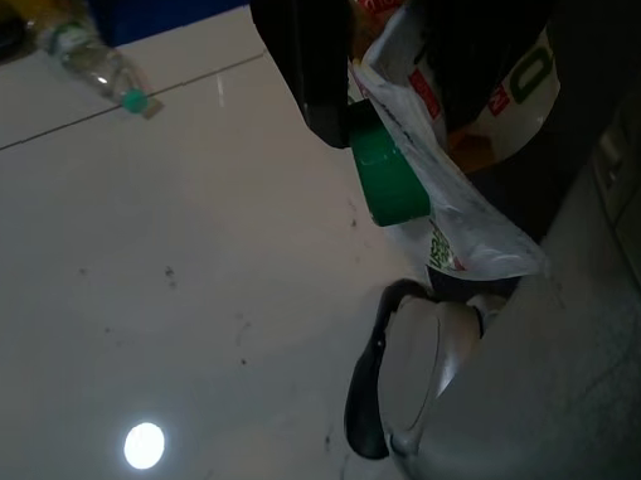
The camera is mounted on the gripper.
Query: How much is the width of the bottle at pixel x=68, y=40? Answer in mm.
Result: 57
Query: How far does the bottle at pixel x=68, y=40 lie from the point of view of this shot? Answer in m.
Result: 0.655
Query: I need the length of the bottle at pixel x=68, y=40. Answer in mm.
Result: 196
